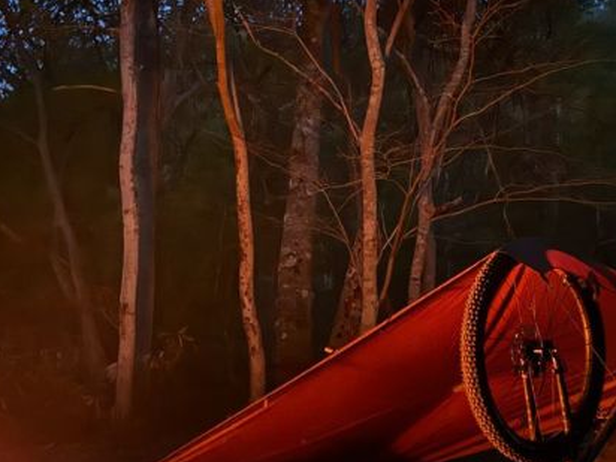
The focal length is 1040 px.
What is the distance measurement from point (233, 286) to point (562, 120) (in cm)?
912

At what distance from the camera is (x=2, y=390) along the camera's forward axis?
1268 cm

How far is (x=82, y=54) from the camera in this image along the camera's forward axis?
18228 mm

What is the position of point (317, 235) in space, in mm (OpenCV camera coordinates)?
(168, 82, 17948)

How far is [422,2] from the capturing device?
12.5 meters

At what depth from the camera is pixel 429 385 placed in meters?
5.77

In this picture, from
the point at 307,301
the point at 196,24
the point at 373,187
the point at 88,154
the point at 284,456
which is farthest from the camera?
the point at 88,154

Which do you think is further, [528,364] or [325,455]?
[325,455]

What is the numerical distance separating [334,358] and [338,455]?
4.39 ft

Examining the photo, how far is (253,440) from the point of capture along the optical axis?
19.1 feet

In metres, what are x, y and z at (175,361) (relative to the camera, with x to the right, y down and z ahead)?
(-1.66, 1.64, 13.06)

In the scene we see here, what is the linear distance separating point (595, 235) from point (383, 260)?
14.3 ft

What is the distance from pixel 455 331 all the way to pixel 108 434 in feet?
19.5

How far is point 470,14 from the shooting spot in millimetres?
9887

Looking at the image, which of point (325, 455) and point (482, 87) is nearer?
point (325, 455)

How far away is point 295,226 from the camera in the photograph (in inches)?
441

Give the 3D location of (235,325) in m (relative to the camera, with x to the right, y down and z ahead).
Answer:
(-1.09, 1.42, 15.71)

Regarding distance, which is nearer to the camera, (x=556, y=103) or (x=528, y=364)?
(x=528, y=364)

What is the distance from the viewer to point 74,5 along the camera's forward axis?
509 inches

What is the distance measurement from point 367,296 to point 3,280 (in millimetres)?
10665

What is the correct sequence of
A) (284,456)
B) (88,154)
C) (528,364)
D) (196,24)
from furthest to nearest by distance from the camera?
1. (88,154)
2. (196,24)
3. (284,456)
4. (528,364)

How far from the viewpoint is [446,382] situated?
5787 millimetres

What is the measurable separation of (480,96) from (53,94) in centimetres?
731
